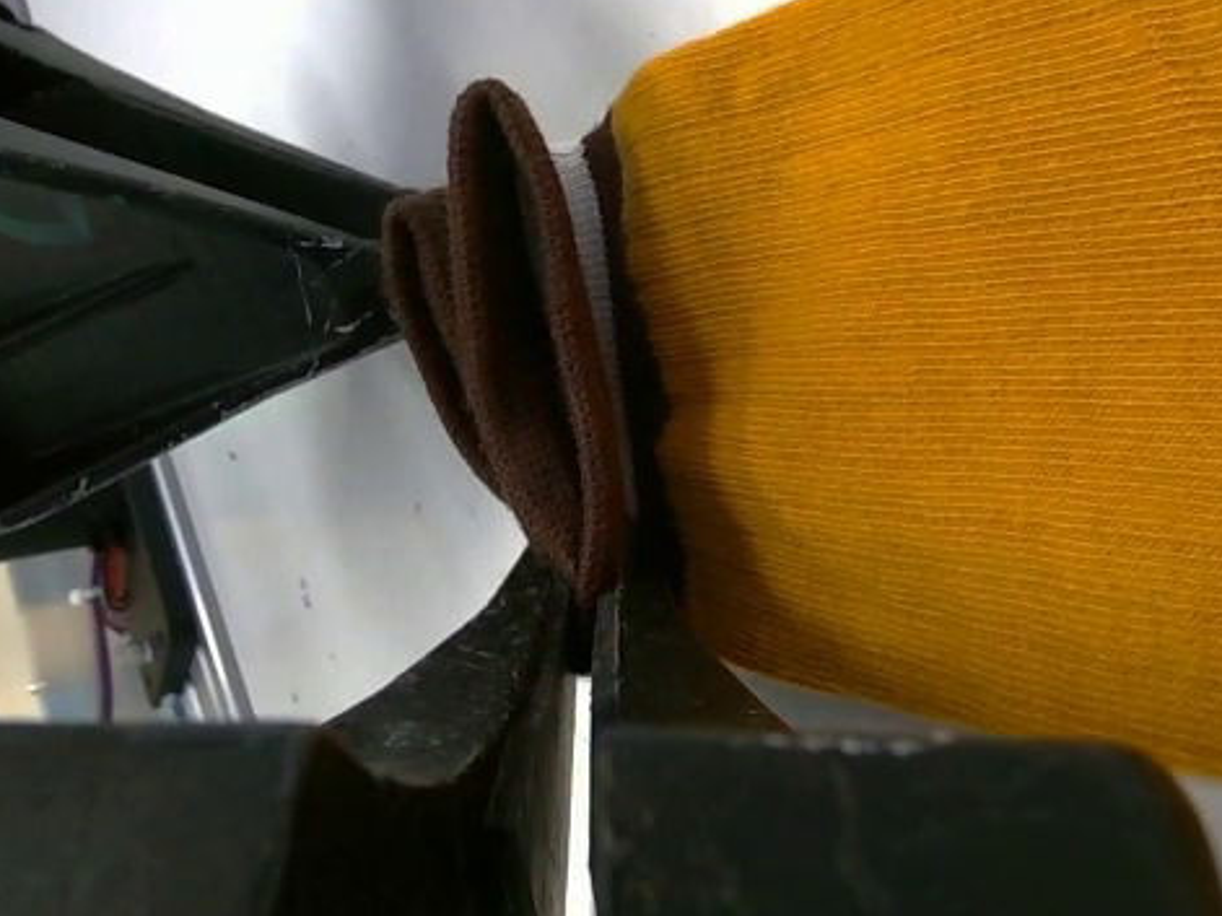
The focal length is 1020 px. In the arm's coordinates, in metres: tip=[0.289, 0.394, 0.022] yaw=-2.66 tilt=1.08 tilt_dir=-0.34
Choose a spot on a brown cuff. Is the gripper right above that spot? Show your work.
Brown cuff: at (489, 294)
Where the gripper would land: (631, 536)
Error right in the image ~ 0.008 m (as if seen from straight overhead; perspective puts the point's pixel left of the landing spot)
Error up in the image ~ 0.037 m
Image right, in the arm's axes = (cos(yaw), sin(yaw)) = (cos(-2.66), sin(-2.66)) = (-0.886, -0.463)
Image up, in the arm's axes = (-sin(yaw), cos(yaw)) = (0.463, -0.886)
Move = error right * image right + error up * image up = 0.008 * (-0.886, -0.463) + 0.037 * (0.463, -0.886) = (0.010, -0.036) m
New position = tip + move = (0.289, 0.394) + (0.010, -0.036) = (0.299, 0.358) m
Distance to move = sqrt(0.010**2 + (-0.036)**2) = 0.037 m
Lined up (within 0.02 m)? 0.037 >= 0.02, so no
